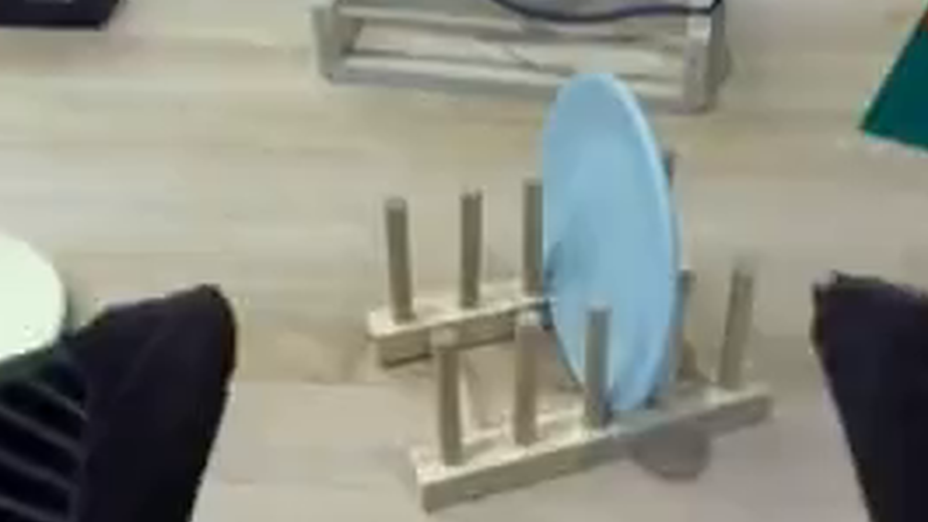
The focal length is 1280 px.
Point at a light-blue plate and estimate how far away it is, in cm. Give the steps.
Location: (607, 229)
Opposite edges: (605, 74), (615, 410)
Size in pixels = sqrt((615 - 605)**2 + (410 - 74)**2) = 336 px
Physical size ~ 11.0 cm
Depth = focal length * physical size / size in pixels = 1280 * 11.0 / 336 = 41.9 cm
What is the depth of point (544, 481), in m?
0.436
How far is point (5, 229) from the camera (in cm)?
53.5
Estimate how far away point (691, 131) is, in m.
0.587
